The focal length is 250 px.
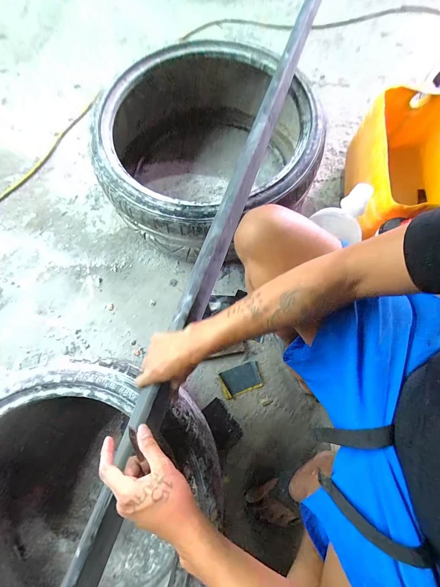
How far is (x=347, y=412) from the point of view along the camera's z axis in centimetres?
40.9

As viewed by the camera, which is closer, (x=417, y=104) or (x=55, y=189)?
(x=417, y=104)

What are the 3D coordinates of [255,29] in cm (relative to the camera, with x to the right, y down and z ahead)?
(14.0, -104.9, 100.1)

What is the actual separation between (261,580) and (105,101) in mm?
971

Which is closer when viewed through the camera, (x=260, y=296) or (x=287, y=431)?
(x=260, y=296)

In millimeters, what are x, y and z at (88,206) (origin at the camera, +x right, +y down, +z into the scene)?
(-451, -298, 860)

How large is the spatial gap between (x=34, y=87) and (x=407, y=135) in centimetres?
142.9

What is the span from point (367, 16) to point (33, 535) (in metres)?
1.912

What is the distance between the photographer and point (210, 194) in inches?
34.20

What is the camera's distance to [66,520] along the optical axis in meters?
0.629

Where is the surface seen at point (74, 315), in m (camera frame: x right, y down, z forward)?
(-0.446, 0.069, 0.768)

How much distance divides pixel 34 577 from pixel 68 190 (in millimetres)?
1059

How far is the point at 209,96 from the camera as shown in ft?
2.888

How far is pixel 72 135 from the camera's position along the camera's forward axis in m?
0.918

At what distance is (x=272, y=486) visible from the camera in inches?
23.77

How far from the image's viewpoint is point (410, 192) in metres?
0.851

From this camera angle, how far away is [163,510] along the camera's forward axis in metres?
0.295

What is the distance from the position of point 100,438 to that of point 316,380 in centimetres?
59.8

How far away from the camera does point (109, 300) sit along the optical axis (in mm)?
782

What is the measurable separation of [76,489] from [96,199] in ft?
2.818

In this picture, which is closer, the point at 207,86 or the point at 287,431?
the point at 287,431

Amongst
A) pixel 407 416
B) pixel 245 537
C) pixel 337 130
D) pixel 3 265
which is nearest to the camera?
pixel 407 416

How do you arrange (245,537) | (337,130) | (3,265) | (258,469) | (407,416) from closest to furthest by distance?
(407,416)
(245,537)
(258,469)
(3,265)
(337,130)
